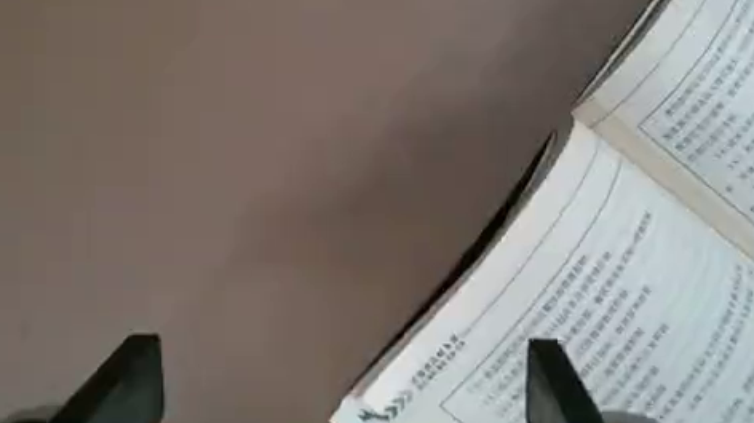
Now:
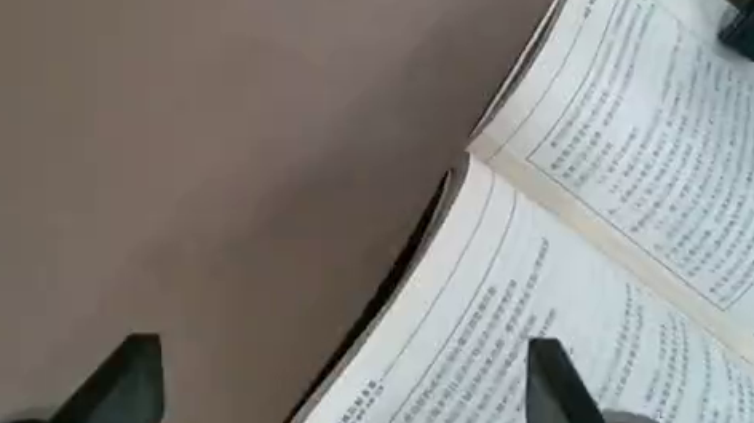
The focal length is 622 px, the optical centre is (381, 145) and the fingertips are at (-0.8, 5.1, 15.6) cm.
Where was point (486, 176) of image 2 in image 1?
[590, 142]
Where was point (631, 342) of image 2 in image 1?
[734, 327]
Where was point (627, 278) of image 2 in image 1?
[739, 260]
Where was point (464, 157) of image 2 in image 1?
[569, 120]
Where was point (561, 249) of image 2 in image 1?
[665, 224]
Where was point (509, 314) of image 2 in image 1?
[599, 286]
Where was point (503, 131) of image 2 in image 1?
[613, 97]
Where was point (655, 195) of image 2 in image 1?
out of view
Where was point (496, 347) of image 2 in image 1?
[582, 316]
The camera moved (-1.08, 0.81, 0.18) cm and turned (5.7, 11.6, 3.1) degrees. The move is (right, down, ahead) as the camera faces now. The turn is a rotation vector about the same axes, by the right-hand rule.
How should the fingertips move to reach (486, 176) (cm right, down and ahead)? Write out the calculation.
In image 1: (590, 142)
Lens distortion: small
Corrected for the turn = (590, 142) rotated by (-5.7, -11.6, -3.1) degrees = (459, 195)
Parallax in x = 459 − 486 = -27 px
Pixels from centre = 459 − 381 = 78 px
Depth = (focal length × move right − pixels from centre × move ahead) ÷ parallax = (622 × (-1.08) − 78 × 0.18) ÷ (-27) = (-671.76 − 14.04) ÷ (-27) = -685.8 ÷ (-27) = 25.4 cm
Right of the camera = (x − centre x) × depth ÷ focal length = (486 − 381) × 25.4 ÷ 622 = 4.3 cm
Down from the camera = (y − centre y) × depth ÷ focal length = (176 − 145) × 25.4 ÷ 622 = 1.3 cm
From the fingertips = (right, down, depth) − fingertips = (4.3, 1.3, 25.4) − (-0.8, 5.1, 15.6) = (5.1, -3.8, 9.8) cm
Would the fingertips close on that exact spot? no
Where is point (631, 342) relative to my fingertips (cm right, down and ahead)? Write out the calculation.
In image 1: (734, 327)
Lens distortion: small
Corrected for the turn = (734, 327) rotated by (-5.7, -11.6, -3.1) degrees = (601, 362)
Parallax in x = 601 − 631 = -30 px
Pixels from centre = 601 − 381 = 220 px
Depth = (focal length × move right − pixels from centre × move ahead) ÷ parallax = (622 × (-1.08) − 220 × 0.18) ÷ (-30) = (-671.76 − 39.6) ÷ (-30) = -711.36 ÷ (-30) = 23.7 cm
Right of the camera = (x − centre x) × depth ÷ focal length = (631 − 381) × 23.7 ÷ 622 = 9.5 cm
Down from the camera = (y − centre y) × depth ÷ focal length = (342 − 145) × 23.7 ÷ 622 = 7.5 cm
From the fingertips = (right, down, depth) − fingertips = (9.5, 7.5, 23.7) − (-0.8, 5.1, 15.6) = (10.3, 2.4, 8.1) cm
Would the fingertips close on that exact spot? no
